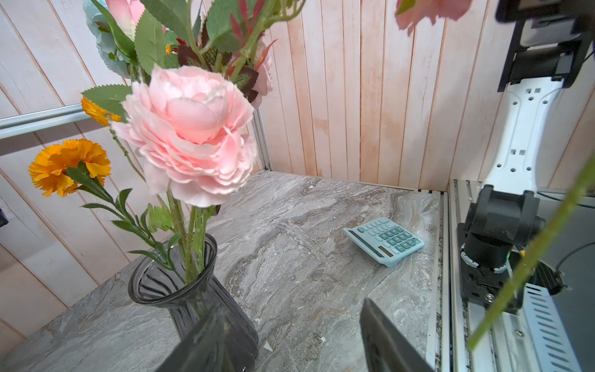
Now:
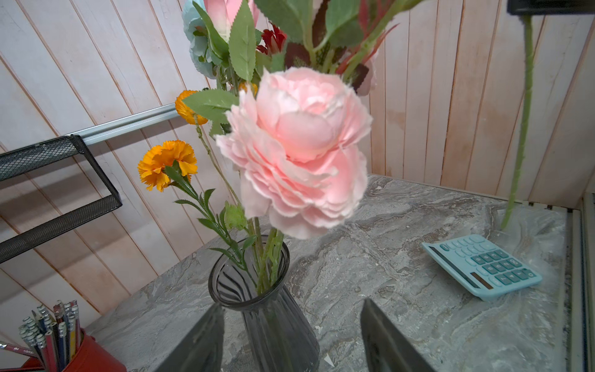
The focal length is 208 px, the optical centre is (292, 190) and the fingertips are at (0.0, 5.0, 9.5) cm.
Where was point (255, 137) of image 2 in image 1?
[145, 119]
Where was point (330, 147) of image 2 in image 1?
[217, 129]
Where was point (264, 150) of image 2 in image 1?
[156, 130]
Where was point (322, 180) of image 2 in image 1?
[213, 154]
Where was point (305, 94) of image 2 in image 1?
[196, 87]
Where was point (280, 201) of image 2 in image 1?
[175, 172]
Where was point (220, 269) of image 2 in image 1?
[143, 272]
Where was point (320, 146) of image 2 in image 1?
[207, 127]
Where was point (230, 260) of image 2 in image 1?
[155, 262]
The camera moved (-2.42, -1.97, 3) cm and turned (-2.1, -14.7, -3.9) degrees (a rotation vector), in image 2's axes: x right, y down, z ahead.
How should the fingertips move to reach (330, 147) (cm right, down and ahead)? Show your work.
Same point in image 1: (217, 129)
Lens distortion: small
Corrected for the turn = (217, 129) rotated by (2.1, 14.7, 3.9) degrees = (277, 121)
Shift in x = 277 - 330 = -53 px
Pixels from centre = 277 - 292 = -15 px
Depth = (focal length * move right - pixels from centre * move ahead) / shift = (208 * (-2.42) - (-15) * 3) / (-53) = (-503.36 - (-45)) / (-53) = -458.36 / (-53) = 8.6 cm
Right of the camera = (x - centre x) * depth / focal length = (330 - 292) * 8.6 / 208 = 1.6 cm
Down from the camera = (y - centre y) * depth / focal length = (147 - 190) * 8.6 / 208 = -1.8 cm
From the fingertips = (right, down, depth) - fingertips = (1.6, -1.8, 8.6) - (0.0, 5.0, 9.5) = (1.6, -6.8, -0.9) cm
Is that point where the fingertips would close? no
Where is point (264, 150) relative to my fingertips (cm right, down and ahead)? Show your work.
Same point in image 1: (156, 130)
Lens distortion: small
Corrected for the turn = (156, 130) rotated by (2.1, 14.7, 3.9) degrees = (225, 123)
Shift in x = 225 - 264 = -39 px
Pixels from centre = 225 - 292 = -67 px
Depth = (focal length * move right - pixels from centre * move ahead) / shift = (208 * (-2.42) - (-67) * 3) / (-39) = (-503.36 - (-201)) / (-39) = -302.36 / (-39) = 7.8 cm
Right of the camera = (x - centre x) * depth / focal length = (264 - 292) * 7.8 / 208 = -1.1 cm
Down from the camera = (y - centre y) * depth / focal length = (150 - 190) * 7.8 / 208 = -1.5 cm
From the fingertips = (right, down, depth) - fingertips = (-1.1, -1.5, 7.8) - (0.0, 5.0, 9.5) = (-1.1, -6.5, -1.7) cm
Is that point where the fingertips would close? no
